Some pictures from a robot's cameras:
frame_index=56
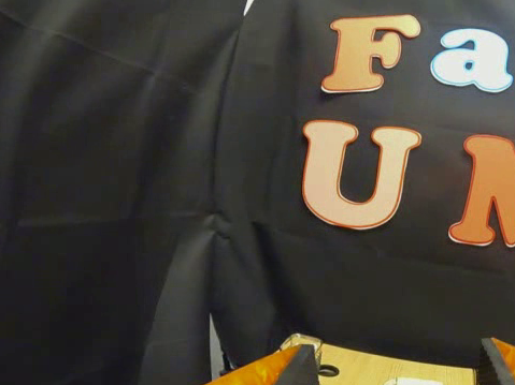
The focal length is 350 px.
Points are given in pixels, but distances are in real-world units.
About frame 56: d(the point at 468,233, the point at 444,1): 779 mm
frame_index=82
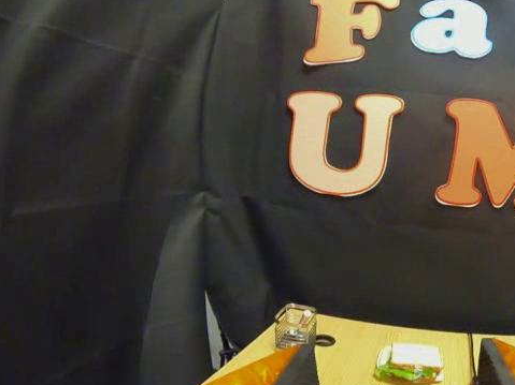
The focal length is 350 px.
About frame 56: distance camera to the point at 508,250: 618 mm
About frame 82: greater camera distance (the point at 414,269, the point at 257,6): the point at 257,6
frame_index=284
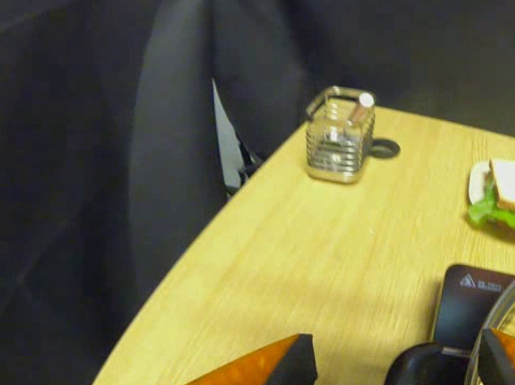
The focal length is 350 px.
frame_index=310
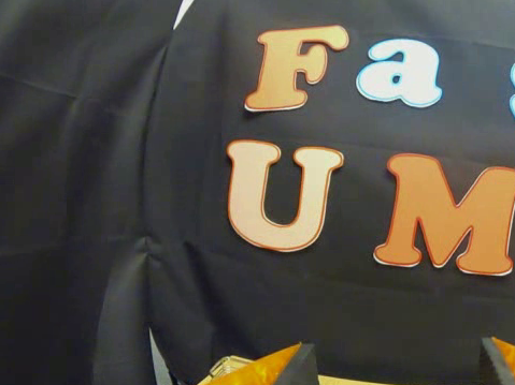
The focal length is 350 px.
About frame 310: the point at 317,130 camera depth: 837 mm
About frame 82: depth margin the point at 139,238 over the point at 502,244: 226 mm
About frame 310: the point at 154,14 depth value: 980 mm
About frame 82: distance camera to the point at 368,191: 812 mm
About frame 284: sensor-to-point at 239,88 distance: 745 mm
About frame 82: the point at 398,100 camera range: 774 mm
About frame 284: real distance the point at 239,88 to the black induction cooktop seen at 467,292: 667 mm
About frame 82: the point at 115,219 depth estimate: 815 mm
